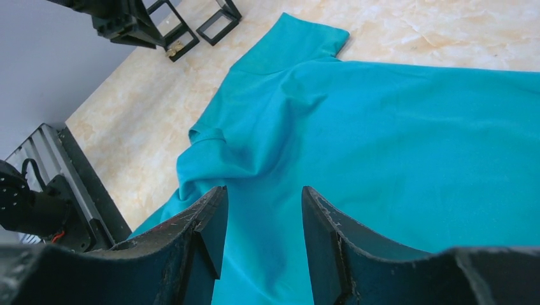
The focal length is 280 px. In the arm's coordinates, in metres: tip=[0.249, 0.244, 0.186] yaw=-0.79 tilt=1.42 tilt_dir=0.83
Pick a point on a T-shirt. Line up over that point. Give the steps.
T-shirt: pixel (409, 139)
Spot straight below the gripper: (324, 253)
Error right in the picture ≈ 0.109 m
Error up in the picture ≈ 0.112 m
Picture right, in the arm's axes = (cos(yaw), sin(yaw)) = (cos(-0.79), sin(-0.79)) = (0.704, -0.710)
Picture up, in the arm's axes = (-sin(yaw), cos(yaw)) = (0.710, 0.704)
Move = error right × picture right + error up × picture up = 0.109 × (0.704, -0.710) + 0.112 × (0.710, 0.704) = (0.156, 0.001) m
New position = tip + move = (0.249, 0.244) + (0.156, 0.001) = (0.405, 0.245) m
Distance to move = √(0.156² + 0.001²) = 0.156 m
Already lined up (within 0.02 m)? 0.156 ≥ 0.02, so no
